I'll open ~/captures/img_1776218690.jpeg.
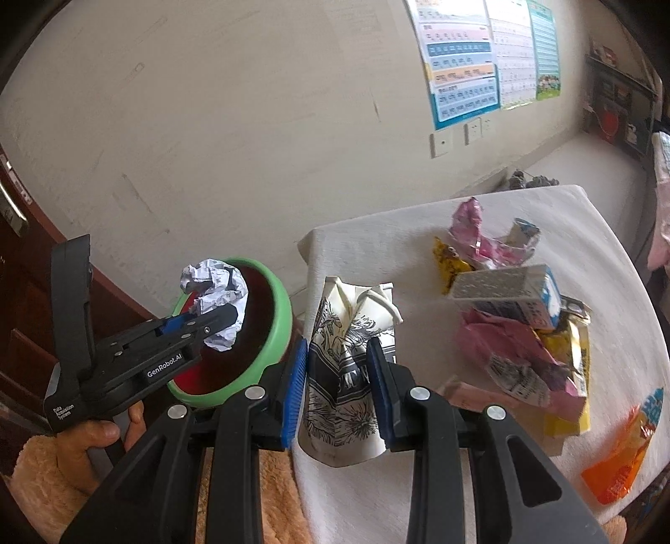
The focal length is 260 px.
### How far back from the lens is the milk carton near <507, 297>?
181 mm

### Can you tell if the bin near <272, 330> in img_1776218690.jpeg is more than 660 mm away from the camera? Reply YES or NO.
NO

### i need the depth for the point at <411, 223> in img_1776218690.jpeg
375 mm

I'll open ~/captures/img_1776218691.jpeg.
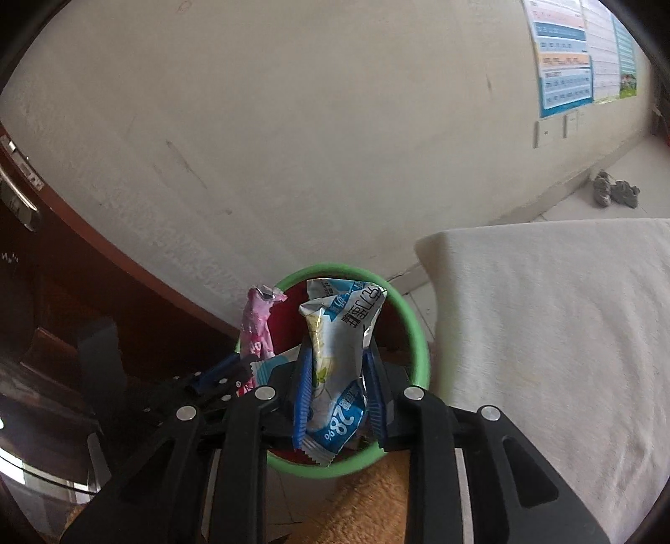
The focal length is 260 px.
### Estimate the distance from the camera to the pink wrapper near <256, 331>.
200 mm

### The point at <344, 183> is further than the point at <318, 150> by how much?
65 mm

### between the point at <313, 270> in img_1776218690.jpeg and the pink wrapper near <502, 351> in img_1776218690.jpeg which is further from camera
The point at <313, 270> in img_1776218690.jpeg

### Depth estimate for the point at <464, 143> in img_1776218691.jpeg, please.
443 mm

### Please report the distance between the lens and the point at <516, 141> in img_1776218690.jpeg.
825 mm

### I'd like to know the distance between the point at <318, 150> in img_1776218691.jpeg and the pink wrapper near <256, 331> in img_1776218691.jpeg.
327 mm

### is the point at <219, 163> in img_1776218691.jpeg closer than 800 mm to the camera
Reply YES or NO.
YES

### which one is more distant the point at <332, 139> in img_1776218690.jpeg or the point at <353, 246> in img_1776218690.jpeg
The point at <332, 139> in img_1776218690.jpeg

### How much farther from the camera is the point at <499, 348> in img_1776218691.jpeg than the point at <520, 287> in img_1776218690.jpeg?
36 mm

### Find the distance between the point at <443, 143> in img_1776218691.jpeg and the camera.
436 mm

